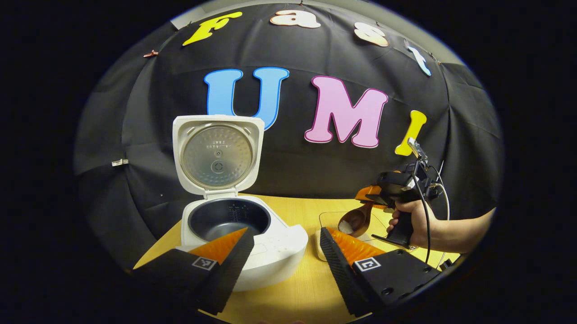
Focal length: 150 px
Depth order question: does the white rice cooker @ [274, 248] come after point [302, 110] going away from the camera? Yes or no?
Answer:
No.
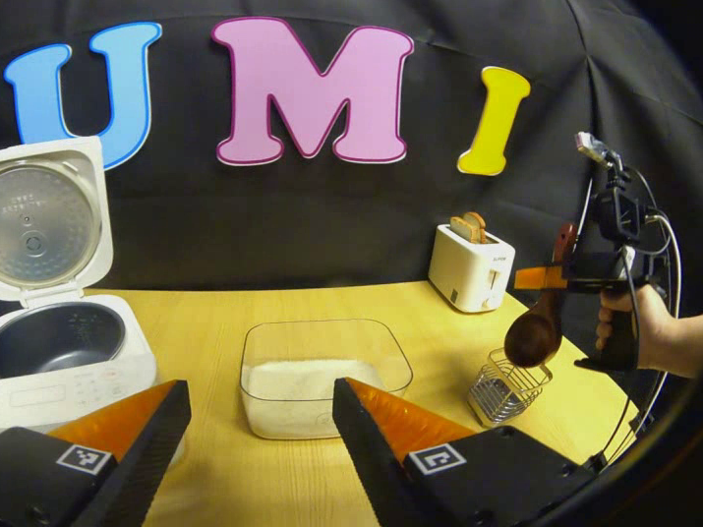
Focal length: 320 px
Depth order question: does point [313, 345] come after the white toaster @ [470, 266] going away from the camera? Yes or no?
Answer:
No.
